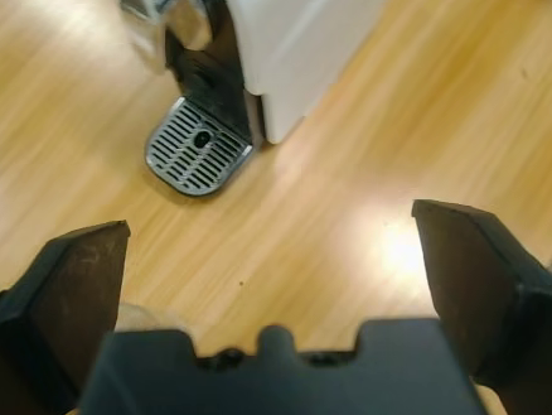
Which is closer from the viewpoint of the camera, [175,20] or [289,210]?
[175,20]

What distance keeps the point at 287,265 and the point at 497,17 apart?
0.339 metres

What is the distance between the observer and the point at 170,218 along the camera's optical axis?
0.357 metres

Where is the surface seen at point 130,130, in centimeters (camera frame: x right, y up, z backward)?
(-14.6, 7.6, -38.1)

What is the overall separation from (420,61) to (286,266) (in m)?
0.250

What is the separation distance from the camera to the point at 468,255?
0.308 feet

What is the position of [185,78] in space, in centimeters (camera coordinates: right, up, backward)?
(-7.4, 10.4, -31.6)

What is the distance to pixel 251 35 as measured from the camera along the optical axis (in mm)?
216

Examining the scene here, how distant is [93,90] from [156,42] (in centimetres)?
21.1

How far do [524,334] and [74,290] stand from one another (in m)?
0.101

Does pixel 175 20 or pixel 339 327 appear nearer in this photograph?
pixel 175 20

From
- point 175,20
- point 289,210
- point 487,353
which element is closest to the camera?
point 487,353

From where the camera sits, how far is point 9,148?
1.233 feet

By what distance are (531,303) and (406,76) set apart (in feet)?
1.198

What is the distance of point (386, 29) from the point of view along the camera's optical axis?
41.1 centimetres

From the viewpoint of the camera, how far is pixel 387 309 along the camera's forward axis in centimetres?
33.3

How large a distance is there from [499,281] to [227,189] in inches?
11.88

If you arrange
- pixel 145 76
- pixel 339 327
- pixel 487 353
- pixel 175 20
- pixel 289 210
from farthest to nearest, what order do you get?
pixel 145 76 > pixel 289 210 > pixel 339 327 > pixel 175 20 > pixel 487 353

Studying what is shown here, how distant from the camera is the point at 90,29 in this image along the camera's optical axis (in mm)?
412

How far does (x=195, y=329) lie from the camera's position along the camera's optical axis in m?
0.328

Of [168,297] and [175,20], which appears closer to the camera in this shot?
[175,20]

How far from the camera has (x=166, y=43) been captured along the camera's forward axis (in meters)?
0.228

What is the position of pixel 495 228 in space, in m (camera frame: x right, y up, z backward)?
(0.053, -0.005, -0.091)
